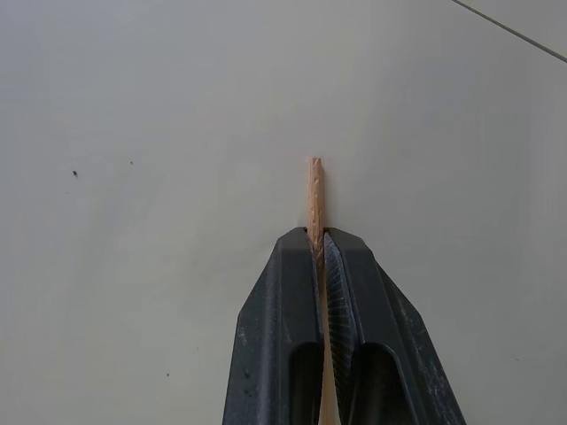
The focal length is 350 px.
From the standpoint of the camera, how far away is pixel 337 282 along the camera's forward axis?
0.075m

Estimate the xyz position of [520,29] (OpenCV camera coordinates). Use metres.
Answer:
(0.083, -0.065, 0.121)

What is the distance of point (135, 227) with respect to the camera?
0.108 m

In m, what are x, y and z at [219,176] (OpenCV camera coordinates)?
(-0.019, -0.012, 0.109)

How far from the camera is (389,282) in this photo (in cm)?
7.3

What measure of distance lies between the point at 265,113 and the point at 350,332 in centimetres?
7.4

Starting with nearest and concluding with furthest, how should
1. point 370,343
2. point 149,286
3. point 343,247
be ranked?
point 370,343 < point 343,247 < point 149,286

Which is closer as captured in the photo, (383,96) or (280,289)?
(280,289)

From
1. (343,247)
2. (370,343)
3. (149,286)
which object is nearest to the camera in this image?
(370,343)

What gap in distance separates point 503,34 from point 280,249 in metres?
0.114

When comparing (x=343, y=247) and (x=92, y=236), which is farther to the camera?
(x=92, y=236)

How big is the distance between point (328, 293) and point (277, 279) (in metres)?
0.020

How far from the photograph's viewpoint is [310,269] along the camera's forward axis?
70 mm

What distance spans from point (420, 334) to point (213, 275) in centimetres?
6.2

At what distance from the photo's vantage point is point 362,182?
10.9 centimetres

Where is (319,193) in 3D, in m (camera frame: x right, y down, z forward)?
(0.011, -0.007, 0.109)

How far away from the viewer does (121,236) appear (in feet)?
0.355

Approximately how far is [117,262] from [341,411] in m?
0.077

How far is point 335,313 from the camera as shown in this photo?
7.5cm

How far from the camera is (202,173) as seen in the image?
109 mm

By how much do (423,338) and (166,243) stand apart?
0.077m

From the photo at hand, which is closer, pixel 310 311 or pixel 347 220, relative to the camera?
pixel 310 311

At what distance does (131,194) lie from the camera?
109 mm
